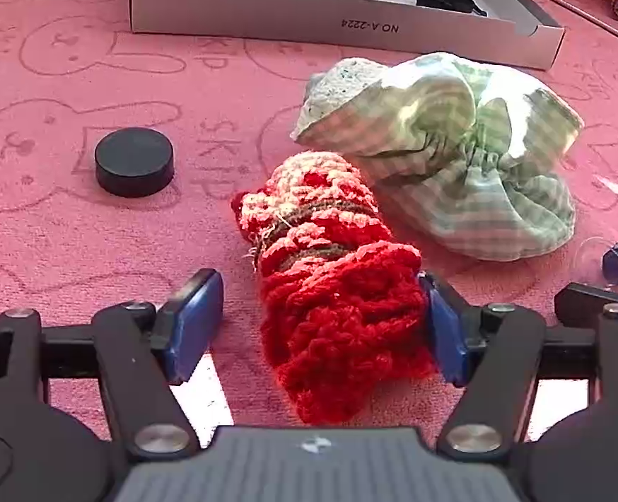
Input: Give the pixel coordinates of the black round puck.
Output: (135, 161)
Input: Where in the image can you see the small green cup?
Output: I can't tell, because I don't see any small green cup.
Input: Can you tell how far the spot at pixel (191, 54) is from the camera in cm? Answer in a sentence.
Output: The spot at pixel (191, 54) sits 28.7 centimetres from the camera.
